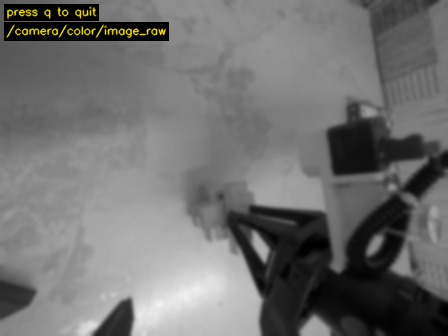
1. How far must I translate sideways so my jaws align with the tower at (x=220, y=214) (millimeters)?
right 29 mm
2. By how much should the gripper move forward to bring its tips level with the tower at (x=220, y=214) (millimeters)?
about 129 mm
